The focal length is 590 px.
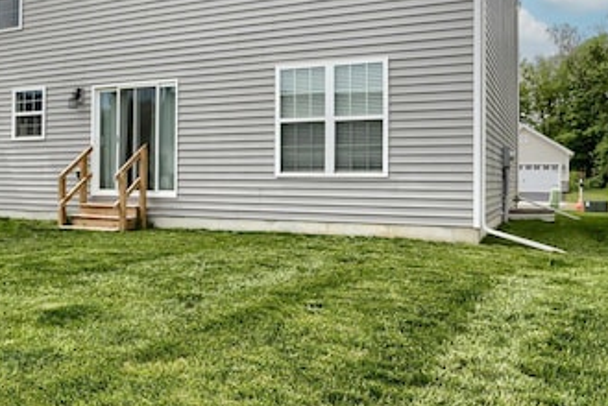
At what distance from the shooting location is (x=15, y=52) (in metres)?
10.00

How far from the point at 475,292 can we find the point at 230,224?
458 cm

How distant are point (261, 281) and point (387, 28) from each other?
4316 millimetres

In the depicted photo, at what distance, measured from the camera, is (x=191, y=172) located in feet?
28.5

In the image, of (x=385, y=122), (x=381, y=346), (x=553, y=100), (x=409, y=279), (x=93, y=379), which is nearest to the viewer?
(x=93, y=379)

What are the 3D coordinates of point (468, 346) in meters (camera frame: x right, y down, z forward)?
(0.87, 0.77, 3.30)

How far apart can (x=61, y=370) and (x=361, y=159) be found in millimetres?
5586

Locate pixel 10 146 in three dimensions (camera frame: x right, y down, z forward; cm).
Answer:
(-535, -103, 1013)

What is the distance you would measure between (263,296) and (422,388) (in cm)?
173

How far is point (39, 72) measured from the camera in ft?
32.1

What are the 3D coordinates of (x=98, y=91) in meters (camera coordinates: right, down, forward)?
(-3.41, -1.86, 9.34)

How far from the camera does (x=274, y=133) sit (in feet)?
26.8

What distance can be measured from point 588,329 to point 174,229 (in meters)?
6.10

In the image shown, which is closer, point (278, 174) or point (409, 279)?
point (409, 279)

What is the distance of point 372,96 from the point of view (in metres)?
7.69

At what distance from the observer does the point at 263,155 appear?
8.24 meters

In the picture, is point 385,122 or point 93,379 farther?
point 385,122

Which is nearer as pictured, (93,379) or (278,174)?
(93,379)

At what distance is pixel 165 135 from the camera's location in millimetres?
8906

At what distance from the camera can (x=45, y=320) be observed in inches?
137

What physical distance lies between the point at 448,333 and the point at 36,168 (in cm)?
857

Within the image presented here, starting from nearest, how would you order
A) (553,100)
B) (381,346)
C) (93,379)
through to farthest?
(93,379) < (381,346) < (553,100)

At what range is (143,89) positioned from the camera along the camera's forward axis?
29.7 feet
